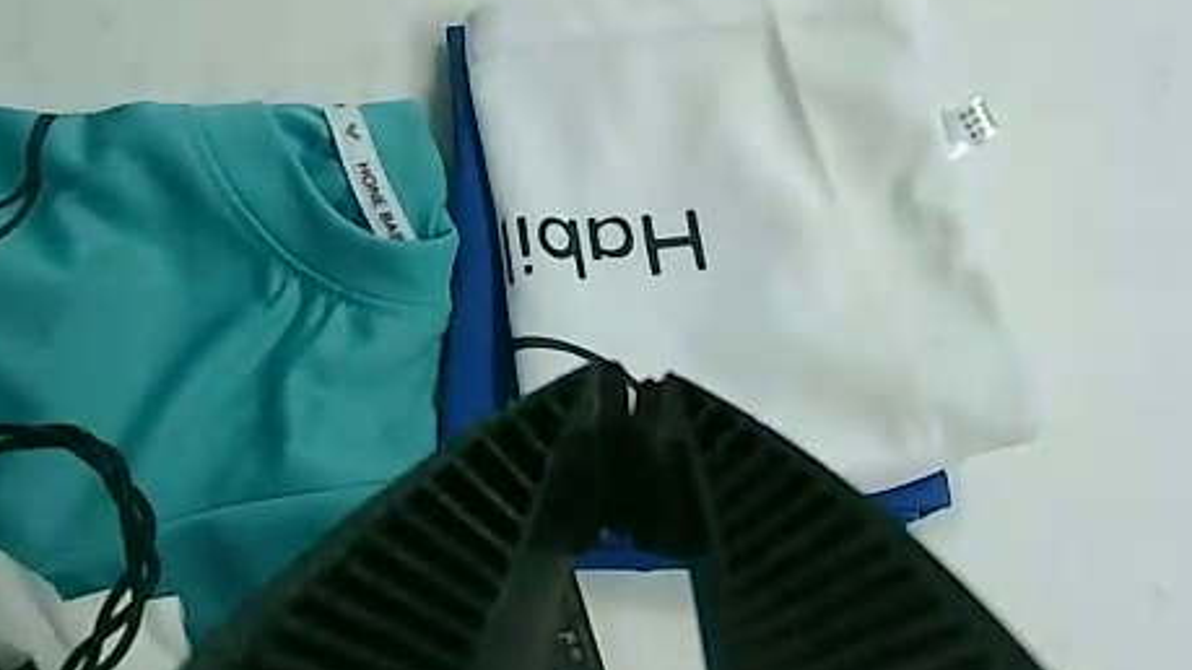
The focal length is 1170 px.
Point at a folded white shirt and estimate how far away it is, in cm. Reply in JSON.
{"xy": [731, 224], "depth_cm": 34.0}
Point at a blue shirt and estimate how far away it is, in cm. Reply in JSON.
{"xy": [473, 357], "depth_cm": 32.4}
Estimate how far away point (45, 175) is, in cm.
30.6
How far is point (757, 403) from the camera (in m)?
0.323
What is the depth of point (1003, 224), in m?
0.401
